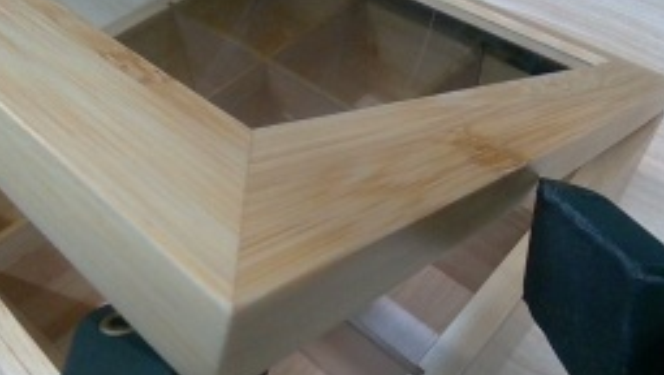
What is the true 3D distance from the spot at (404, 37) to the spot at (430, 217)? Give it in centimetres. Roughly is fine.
Approx. 22 centimetres.
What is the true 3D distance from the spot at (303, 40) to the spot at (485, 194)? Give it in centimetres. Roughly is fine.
Approx. 19 centimetres.
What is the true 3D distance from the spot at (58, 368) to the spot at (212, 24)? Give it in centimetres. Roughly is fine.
Approx. 19 centimetres.
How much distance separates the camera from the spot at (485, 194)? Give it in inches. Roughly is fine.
Approx. 4 inches.
